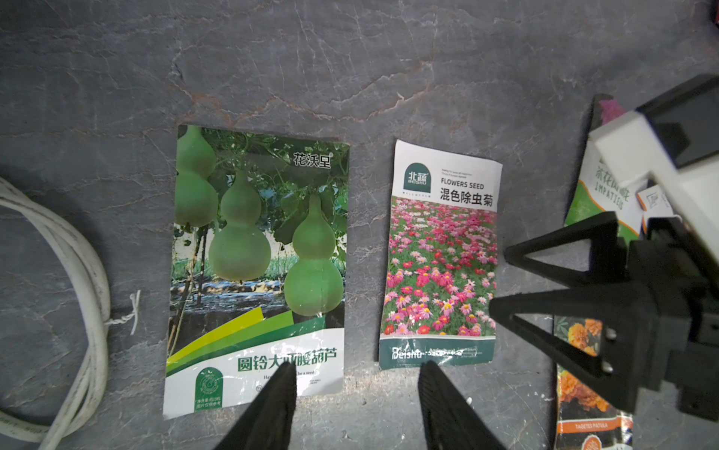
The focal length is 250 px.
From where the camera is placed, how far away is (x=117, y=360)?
0.496 ft

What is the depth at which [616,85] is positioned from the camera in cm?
28.5

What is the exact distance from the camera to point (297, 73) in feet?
0.62

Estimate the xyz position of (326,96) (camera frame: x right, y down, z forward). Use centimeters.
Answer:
(-2.4, -9.5, 19.4)

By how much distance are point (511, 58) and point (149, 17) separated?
29.9cm

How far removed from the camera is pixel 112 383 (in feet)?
0.49

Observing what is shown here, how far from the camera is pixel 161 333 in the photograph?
0.516 feet

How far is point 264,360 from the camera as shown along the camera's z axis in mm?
173

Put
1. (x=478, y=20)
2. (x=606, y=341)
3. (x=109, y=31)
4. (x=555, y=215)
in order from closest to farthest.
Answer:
(x=606, y=341), (x=109, y=31), (x=478, y=20), (x=555, y=215)

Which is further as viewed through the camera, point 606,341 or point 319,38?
point 319,38

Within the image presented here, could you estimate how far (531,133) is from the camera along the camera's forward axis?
249 millimetres

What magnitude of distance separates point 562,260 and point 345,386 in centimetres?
24.3

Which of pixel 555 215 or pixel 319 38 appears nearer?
pixel 319 38

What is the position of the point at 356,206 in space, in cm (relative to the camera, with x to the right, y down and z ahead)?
(0.0, -1.6, 19.9)

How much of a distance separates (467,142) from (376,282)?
5.69 inches

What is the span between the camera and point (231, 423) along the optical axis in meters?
0.17

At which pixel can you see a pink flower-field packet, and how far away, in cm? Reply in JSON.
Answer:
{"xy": [439, 265], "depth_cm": 21.4}

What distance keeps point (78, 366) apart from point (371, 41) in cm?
28.8

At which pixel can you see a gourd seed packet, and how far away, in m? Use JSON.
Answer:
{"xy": [257, 265], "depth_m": 0.174}
